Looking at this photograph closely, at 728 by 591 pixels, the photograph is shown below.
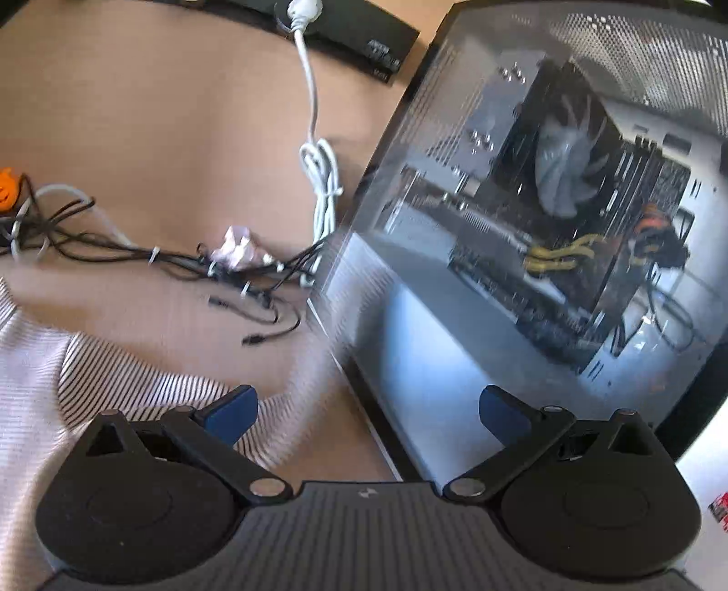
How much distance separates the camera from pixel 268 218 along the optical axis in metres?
0.396

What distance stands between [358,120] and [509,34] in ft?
0.702

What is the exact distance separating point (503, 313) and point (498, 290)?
0.096 ft

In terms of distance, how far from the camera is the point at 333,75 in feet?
1.061

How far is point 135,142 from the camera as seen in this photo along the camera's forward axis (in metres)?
0.273

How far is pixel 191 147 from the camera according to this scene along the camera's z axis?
1.015ft

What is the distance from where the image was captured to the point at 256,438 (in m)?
0.224

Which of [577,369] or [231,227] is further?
[231,227]

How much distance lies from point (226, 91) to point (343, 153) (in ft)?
0.531

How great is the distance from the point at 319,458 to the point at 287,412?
4.8 cm

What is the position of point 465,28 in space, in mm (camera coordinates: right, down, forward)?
(94, -276, 238)

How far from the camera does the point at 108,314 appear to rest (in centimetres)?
24.1

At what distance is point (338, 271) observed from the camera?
1.212 ft

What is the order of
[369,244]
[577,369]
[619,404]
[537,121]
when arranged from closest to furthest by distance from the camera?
[537,121], [619,404], [577,369], [369,244]

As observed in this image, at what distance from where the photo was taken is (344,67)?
1.056ft

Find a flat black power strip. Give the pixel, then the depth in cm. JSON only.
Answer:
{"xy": [364, 36], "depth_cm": 29.1}

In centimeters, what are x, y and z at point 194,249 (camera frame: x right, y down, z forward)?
(-21.2, -7.2, 36.8)

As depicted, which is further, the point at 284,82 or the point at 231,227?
the point at 231,227
